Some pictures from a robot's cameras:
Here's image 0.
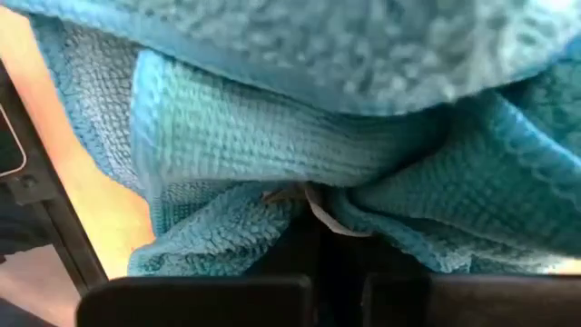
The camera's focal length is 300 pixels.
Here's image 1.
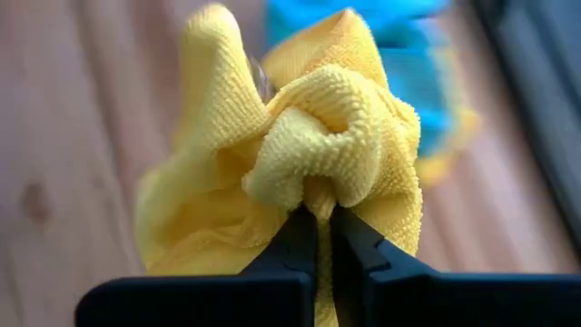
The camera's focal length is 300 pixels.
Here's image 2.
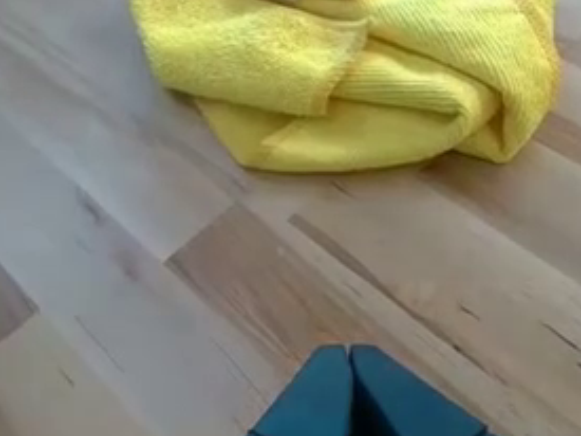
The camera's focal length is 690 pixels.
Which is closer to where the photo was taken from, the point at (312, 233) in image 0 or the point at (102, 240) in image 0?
The point at (312, 233) in image 0
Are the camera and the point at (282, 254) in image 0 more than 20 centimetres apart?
Nope
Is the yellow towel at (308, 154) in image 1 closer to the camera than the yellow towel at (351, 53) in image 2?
Yep
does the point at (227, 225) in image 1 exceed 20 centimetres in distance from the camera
Nope
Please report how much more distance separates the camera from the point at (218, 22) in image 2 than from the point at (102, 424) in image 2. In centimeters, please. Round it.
8 centimetres
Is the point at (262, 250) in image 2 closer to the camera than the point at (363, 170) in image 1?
Nope
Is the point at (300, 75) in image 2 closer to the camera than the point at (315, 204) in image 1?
Nope
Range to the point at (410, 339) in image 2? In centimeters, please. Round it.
22 centimetres
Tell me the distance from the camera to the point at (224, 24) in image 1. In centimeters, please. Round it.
11 centimetres
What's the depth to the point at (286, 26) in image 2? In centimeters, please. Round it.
29 centimetres
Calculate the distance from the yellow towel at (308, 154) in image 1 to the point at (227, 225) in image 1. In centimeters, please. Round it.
5 centimetres
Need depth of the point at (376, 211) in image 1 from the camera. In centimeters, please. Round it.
11 centimetres
